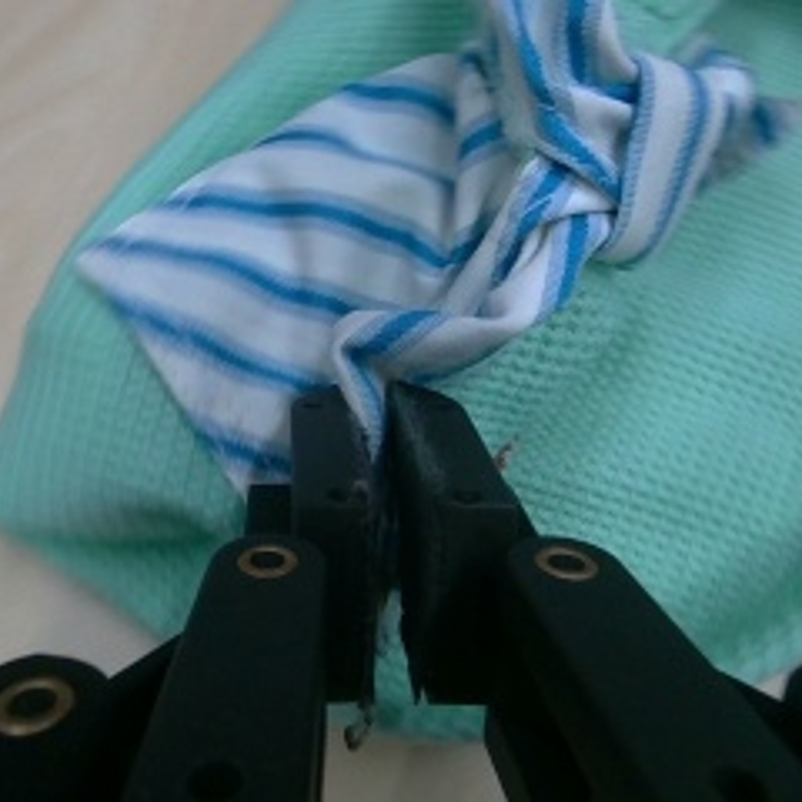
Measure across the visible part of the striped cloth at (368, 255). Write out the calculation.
Physical size ~ 8.3 cm
Endpoints: (172, 395), (649, 57)
Apparent size = sqrt((649 - 172)**2 + (395 - 57)**2) = 585 px
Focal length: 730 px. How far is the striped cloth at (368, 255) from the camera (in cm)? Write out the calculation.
Distance = focal length * physical size / apparent size = 730 * 8.3 / 585 = 10.4 cm
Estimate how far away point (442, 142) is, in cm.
12.6
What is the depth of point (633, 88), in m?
0.10
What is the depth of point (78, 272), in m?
0.12
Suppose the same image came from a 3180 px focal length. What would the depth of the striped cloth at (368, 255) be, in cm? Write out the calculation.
Distance = focal length * physical size / apparent size = 3180 * 8.3 / 585 = 45.1 cm
